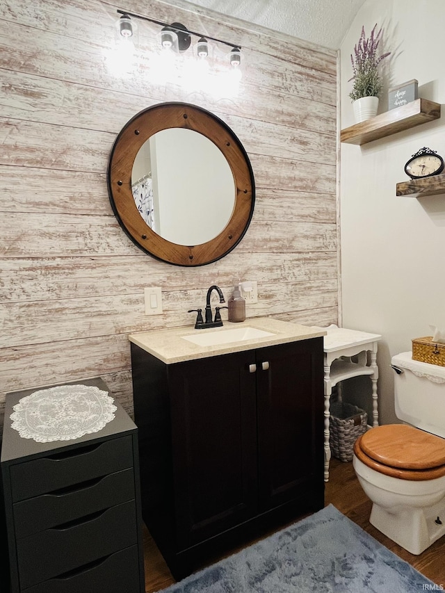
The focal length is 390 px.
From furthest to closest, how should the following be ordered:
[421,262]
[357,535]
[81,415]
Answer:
[421,262], [357,535], [81,415]

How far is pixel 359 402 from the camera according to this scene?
8.25 ft

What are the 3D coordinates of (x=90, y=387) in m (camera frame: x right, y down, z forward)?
(-0.56, 0.39, 1.65)

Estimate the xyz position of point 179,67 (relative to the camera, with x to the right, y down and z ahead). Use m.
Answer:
(-0.21, -1.14, 1.93)

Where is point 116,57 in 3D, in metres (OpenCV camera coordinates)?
(-0.49, -1.10, 1.78)

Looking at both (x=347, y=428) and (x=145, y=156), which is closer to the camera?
(x=145, y=156)

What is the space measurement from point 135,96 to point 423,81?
1.46 meters

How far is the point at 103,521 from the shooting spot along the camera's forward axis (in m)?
1.23

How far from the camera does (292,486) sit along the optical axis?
1.79 m

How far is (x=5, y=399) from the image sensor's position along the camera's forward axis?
159 cm

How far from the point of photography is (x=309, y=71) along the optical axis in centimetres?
234

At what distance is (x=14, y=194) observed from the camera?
5.28 feet

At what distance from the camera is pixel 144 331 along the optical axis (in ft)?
6.31

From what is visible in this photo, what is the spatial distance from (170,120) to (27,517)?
173 centimetres

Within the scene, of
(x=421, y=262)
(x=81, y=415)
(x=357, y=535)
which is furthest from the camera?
(x=421, y=262)

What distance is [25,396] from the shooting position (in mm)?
1565

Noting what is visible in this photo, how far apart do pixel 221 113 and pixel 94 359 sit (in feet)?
4.68

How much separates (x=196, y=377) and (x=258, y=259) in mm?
973

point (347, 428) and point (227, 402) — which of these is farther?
point (347, 428)

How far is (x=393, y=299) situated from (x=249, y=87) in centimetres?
146

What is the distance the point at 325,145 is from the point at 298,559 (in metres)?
2.24

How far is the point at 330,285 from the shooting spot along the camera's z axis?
2.56 m
